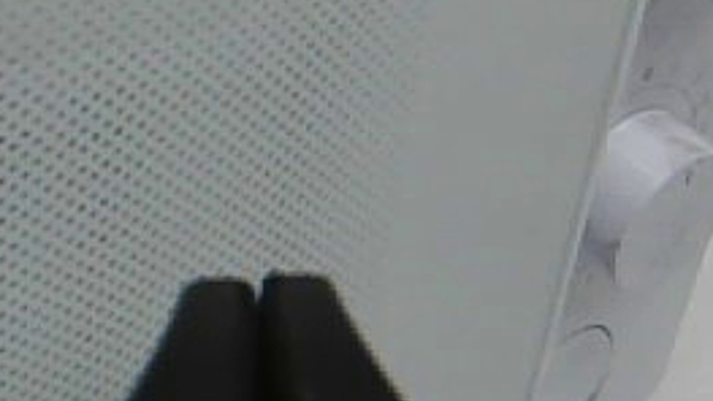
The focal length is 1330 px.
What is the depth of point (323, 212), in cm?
20.4
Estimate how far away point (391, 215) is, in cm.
21.4
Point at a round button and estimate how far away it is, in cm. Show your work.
Position in the image: (662, 185)
Endpoints: (638, 288), (679, 122)
Size in pixels = sqrt((679 - 638)^2 + (288 - 122)^2) = 171 px
Real size ≈ 3.8 cm
Depth = focal length * real size / size in pixels = 1330 * 3.8 / 171 = 29.6 cm
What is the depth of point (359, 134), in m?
0.200
